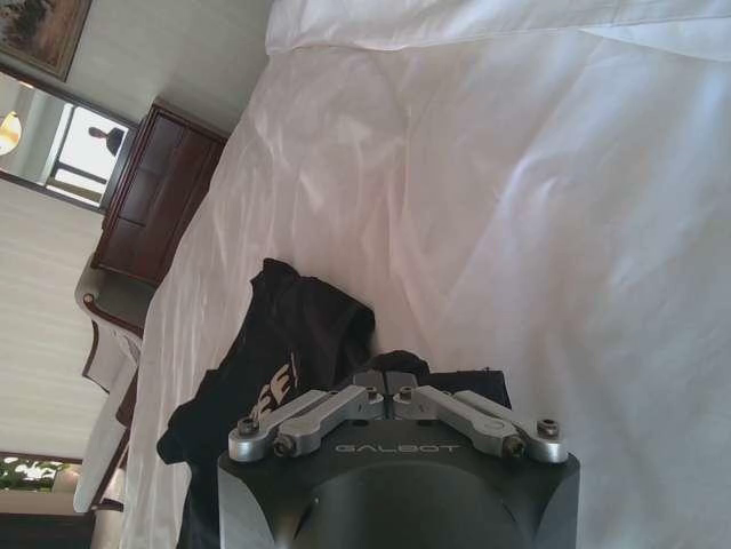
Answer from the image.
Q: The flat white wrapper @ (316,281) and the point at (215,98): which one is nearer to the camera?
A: No flat white wrapper visible
